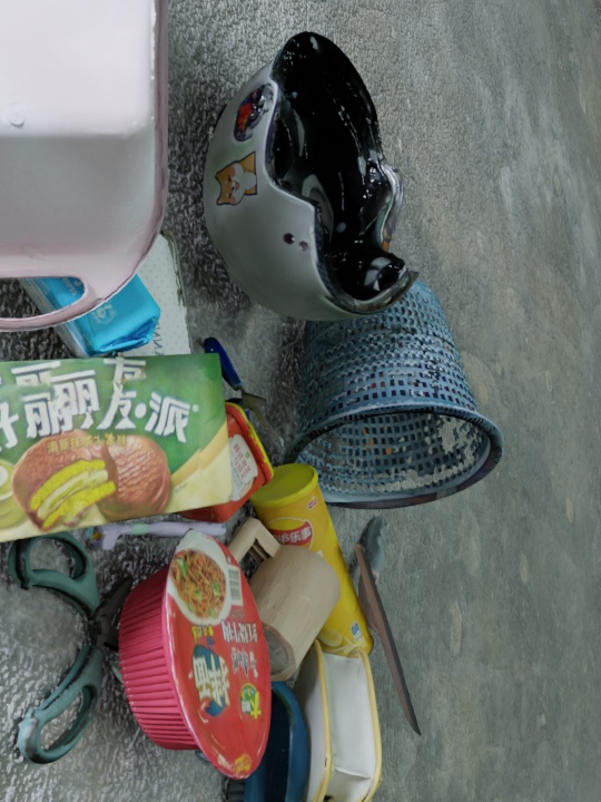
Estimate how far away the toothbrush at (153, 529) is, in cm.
87.1
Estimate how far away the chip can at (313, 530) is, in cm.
103.6
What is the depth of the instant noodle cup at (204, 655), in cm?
81.6
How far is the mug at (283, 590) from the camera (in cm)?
95.7
